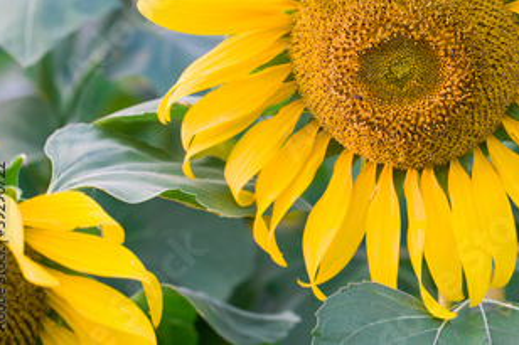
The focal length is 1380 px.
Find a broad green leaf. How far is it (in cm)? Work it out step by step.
Position in the image: (133, 170)
Opposite edges: (46, 147), (253, 209)
Apparent size = √((253 - 46)² + (209 - 147)²) = 216 px
Real size ≈ 8.5 cm
Depth = focal length · real size / apparent size = 1380 · 8.5 / 216 = 54.3 cm
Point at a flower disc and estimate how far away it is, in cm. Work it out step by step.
Position in the image: (406, 58)
Opposite edges: (294, 17), (514, 96)
Apparent size = √((514 - 294)² + (96 - 17)²) = 234 px
Real size ≈ 9.4 cm
Depth = focal length · real size / apparent size = 1380 · 9.4 / 234 = 55.4 cm
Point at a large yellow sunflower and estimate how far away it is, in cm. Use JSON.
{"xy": [411, 63], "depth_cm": 55.8}
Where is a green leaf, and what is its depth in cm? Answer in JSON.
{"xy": [496, 322], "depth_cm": 53.8}
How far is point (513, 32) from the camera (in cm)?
55.3
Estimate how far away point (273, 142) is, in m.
0.55
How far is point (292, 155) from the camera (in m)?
0.56
